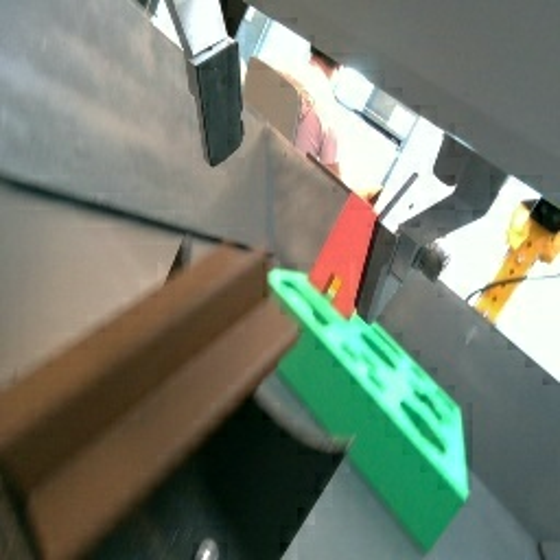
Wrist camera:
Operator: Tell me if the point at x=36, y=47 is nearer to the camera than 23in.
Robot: yep
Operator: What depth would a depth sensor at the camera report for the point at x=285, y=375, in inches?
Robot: 13.0in
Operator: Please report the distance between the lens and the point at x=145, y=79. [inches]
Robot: 16.2in
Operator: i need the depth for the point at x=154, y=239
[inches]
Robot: 14.7in
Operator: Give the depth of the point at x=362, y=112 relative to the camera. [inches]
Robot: 106.0in
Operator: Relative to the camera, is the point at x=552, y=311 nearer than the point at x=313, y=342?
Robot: nope
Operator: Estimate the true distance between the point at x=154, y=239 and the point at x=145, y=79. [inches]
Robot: 6.2in
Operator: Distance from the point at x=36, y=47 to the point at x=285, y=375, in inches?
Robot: 12.5in
